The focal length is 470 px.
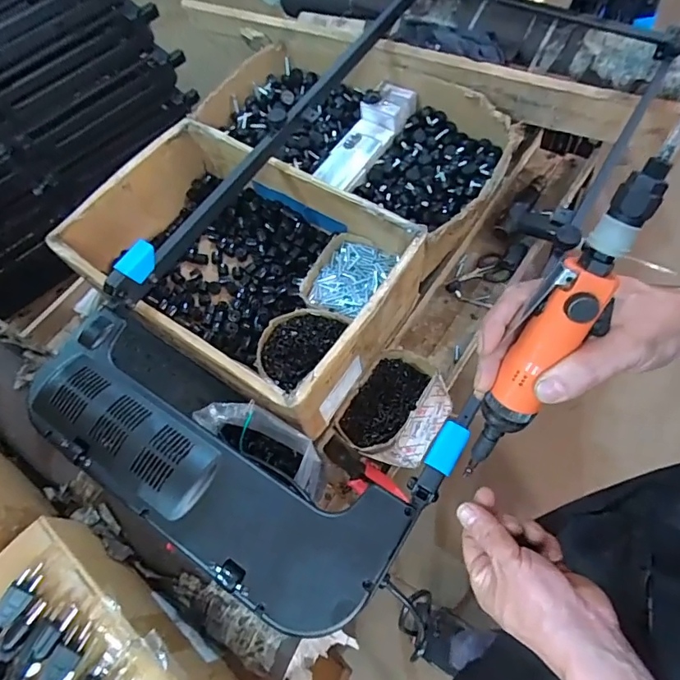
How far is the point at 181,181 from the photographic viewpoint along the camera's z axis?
0.955 m

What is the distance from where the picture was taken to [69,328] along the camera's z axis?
0.958 meters

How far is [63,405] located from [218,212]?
1.592 ft

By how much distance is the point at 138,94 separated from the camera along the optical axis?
4.858 feet

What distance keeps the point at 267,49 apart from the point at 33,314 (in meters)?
1.340

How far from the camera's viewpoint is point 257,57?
3.423ft

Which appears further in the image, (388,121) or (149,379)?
(388,121)

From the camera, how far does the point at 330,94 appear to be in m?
1.052

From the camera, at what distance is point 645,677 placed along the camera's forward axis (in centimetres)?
33.0

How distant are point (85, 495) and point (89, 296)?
0.511m

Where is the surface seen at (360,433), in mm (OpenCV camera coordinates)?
(31, 145, 737)

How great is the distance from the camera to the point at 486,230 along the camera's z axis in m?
0.950

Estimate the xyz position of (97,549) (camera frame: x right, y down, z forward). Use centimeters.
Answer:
(-26.9, 23.3, 52.6)

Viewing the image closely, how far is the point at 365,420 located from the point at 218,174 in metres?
0.605

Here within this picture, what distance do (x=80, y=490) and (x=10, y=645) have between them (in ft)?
0.569

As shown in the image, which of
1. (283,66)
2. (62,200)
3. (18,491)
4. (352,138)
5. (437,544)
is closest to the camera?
(18,491)

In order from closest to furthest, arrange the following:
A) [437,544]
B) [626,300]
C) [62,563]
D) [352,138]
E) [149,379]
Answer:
[626,300], [62,563], [149,379], [352,138], [437,544]

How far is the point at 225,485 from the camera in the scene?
20.36 inches

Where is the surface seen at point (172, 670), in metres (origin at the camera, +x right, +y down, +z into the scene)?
(-0.150, 0.297, 0.426)

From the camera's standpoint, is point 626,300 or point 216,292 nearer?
point 626,300

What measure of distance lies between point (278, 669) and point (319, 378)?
1.063ft

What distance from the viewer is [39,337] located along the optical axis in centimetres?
94.1

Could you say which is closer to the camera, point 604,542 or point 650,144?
point 604,542
